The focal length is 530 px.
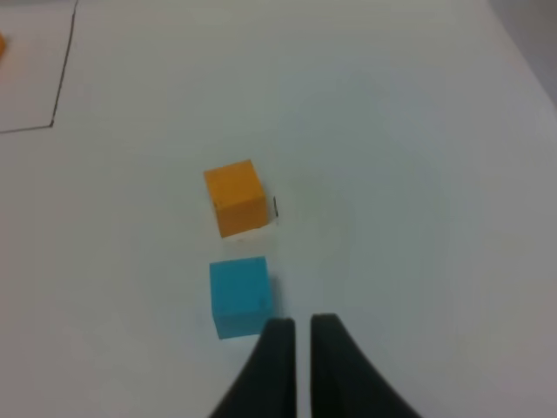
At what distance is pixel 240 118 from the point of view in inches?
20.05

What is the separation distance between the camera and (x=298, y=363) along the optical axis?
1.189ft

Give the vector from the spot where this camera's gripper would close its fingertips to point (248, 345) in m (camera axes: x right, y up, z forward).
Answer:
(-0.025, -0.064, 0.248)

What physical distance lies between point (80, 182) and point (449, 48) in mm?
398

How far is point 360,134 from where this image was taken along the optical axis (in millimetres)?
494

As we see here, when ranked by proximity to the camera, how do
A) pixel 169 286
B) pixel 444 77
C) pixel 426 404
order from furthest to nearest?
1. pixel 444 77
2. pixel 169 286
3. pixel 426 404

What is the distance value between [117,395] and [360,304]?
17.7 cm

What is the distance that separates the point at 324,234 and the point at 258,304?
100 mm

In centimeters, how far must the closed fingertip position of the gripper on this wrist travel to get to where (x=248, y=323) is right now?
24.4

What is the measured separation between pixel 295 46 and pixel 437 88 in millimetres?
158

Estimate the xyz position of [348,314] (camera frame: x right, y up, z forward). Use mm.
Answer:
(49, -75, 381)

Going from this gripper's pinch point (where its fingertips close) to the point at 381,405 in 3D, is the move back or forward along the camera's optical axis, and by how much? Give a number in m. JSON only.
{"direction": "back", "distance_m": 0.039}

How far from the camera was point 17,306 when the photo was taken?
1.277ft

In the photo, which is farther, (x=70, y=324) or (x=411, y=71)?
(x=411, y=71)

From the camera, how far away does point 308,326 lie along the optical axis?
376 millimetres

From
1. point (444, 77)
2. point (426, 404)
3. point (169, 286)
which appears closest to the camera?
point (426, 404)

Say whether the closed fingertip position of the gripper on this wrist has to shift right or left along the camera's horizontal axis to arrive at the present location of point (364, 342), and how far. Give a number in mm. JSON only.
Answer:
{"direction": "right", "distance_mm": 55}

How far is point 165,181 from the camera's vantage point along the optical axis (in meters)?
0.462

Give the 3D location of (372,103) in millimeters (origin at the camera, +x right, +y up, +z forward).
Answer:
(90, 104, 520)

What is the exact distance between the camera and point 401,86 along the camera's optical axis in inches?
21.02

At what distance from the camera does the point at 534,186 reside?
0.451m

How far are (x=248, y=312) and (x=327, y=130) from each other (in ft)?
0.714

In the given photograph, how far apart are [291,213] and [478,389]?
188 mm

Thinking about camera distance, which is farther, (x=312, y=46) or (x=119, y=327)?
(x=312, y=46)

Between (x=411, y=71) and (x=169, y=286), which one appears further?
(x=411, y=71)

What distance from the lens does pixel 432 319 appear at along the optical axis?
1.239 ft

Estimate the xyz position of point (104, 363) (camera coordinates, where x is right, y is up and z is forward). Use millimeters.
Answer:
(-119, -104, 362)
